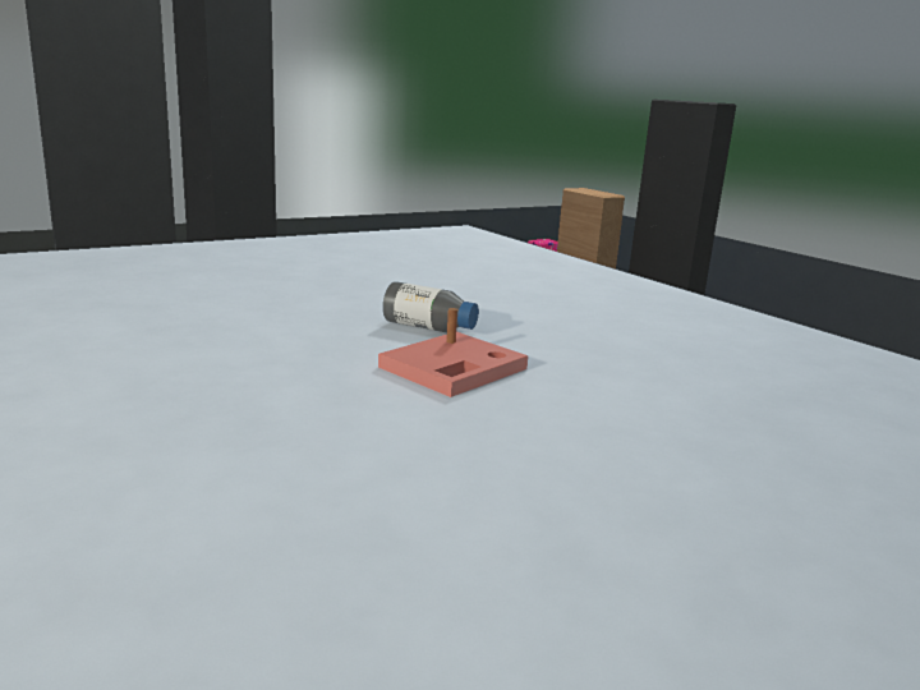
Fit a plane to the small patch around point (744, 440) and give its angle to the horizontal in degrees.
0
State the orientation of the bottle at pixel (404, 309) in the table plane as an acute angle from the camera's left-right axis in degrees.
24
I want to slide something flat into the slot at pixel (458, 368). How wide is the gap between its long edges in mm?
23
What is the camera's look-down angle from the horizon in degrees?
19
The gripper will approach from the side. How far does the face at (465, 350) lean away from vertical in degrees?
90
